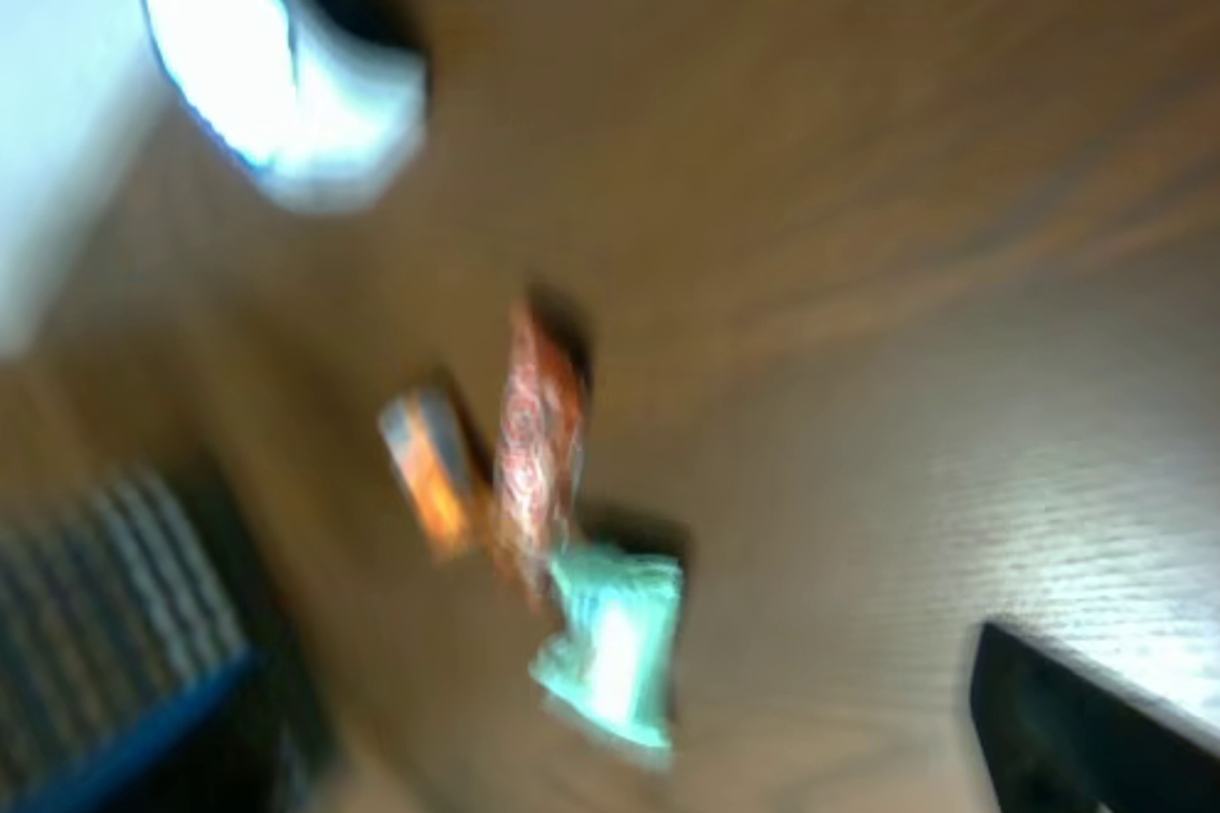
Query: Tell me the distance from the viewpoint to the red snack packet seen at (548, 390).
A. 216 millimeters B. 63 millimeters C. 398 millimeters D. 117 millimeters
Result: C.
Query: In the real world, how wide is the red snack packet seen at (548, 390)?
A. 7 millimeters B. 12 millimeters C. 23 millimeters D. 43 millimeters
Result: D.
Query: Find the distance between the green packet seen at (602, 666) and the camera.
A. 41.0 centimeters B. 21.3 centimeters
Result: A.
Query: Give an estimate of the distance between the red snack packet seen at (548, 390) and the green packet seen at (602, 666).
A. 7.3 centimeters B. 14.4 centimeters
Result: B.
